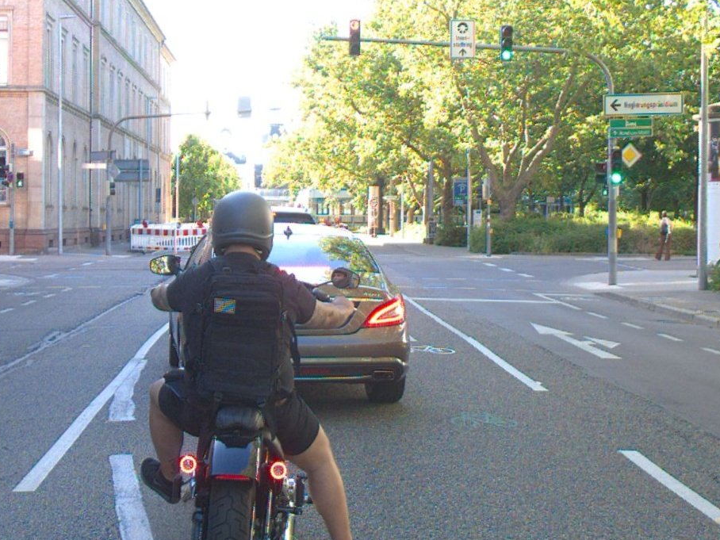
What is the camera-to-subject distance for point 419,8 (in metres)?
52.9

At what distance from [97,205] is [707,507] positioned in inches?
2163

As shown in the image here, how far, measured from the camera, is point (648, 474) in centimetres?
799

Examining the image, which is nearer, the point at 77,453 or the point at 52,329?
the point at 77,453

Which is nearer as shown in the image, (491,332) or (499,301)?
(491,332)

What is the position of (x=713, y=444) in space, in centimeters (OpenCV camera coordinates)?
(245, 115, 908)

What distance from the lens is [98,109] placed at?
59887 millimetres

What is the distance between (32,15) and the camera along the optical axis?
47.3 meters

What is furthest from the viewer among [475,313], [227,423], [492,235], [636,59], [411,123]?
[411,123]

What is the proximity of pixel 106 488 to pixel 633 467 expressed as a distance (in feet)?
10.7

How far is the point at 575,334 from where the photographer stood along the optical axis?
17.4m

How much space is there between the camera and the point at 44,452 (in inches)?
332

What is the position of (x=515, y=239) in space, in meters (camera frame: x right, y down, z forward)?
(6.64, -1.25, 55.03)

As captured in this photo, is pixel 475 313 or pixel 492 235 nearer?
pixel 475 313

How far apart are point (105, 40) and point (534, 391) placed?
5378cm

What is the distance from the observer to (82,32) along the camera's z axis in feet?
187

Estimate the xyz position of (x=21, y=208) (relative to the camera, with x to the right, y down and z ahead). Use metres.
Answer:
(-12.74, -2.22, 47.59)

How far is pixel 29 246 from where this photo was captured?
47.5 meters

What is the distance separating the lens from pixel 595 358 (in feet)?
47.6

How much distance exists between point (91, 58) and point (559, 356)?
48330mm

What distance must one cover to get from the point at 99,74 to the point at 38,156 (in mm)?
13216

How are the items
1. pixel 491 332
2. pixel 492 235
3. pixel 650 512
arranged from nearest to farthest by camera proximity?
1. pixel 650 512
2. pixel 491 332
3. pixel 492 235

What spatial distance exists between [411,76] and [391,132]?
736 inches
